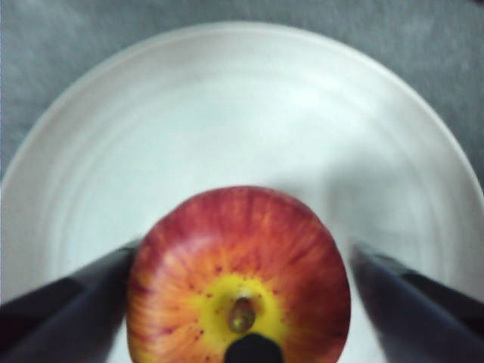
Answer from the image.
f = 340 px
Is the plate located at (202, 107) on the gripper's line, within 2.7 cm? No
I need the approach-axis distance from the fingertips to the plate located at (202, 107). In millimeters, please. 60 mm
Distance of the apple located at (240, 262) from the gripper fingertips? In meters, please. 0.046 m
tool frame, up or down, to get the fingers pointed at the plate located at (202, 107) Up
